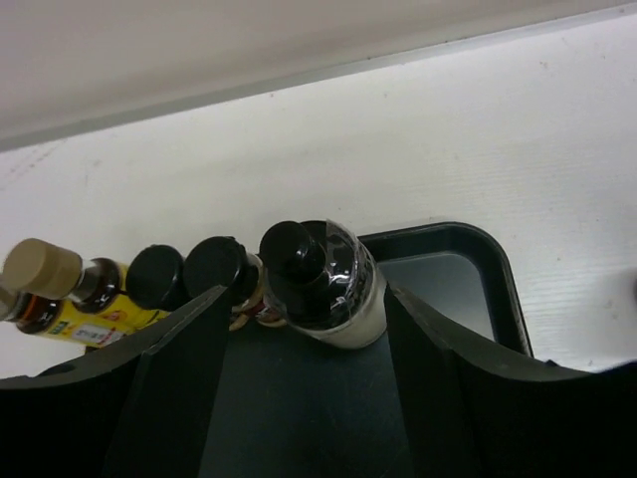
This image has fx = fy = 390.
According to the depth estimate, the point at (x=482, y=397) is 0.061 metres from the camera.
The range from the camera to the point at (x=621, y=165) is 0.288 metres.
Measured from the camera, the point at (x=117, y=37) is 0.365 metres away.
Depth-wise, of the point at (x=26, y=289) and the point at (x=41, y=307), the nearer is the point at (x=26, y=289).
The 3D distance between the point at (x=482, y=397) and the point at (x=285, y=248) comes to 0.124 metres.
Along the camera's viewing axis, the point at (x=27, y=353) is 0.374 metres out.
